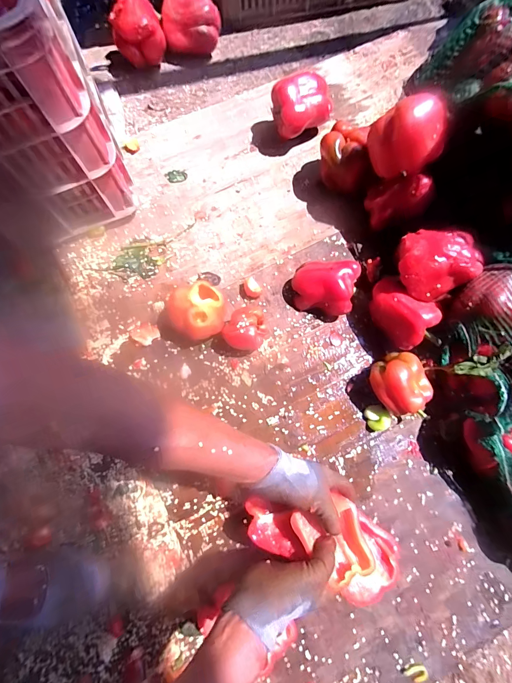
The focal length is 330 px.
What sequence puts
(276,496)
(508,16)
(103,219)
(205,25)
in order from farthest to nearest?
(205,25) → (103,219) → (508,16) → (276,496)

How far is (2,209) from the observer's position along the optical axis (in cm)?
50.0

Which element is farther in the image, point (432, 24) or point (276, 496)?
point (432, 24)

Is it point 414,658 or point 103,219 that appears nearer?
point 414,658

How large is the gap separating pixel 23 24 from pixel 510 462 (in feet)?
2.473

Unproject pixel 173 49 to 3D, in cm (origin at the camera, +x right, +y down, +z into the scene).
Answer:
(-18.6, -66.2, 74.0)

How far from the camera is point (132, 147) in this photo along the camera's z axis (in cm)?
65.7

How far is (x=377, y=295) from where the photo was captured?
520 millimetres

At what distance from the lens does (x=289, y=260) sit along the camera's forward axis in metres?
0.600

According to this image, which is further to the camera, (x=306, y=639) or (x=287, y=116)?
(x=287, y=116)

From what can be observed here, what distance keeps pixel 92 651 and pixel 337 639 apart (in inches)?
13.36

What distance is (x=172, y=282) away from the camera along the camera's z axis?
1.926 ft

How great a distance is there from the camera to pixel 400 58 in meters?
0.740

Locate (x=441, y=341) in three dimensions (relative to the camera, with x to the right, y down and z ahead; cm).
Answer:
(28.7, 0.0, 50.5)

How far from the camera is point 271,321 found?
22.29 inches

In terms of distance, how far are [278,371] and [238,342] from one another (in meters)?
0.084

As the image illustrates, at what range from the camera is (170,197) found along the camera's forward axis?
63.1 centimetres

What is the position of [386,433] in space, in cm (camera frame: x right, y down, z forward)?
(20.7, 14.6, 51.9)

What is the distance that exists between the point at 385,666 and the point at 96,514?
45.2 centimetres

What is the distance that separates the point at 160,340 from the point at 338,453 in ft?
1.125

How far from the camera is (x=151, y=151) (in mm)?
661

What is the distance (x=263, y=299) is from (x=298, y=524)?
35.0cm

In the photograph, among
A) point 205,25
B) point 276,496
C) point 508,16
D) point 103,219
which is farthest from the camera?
point 205,25
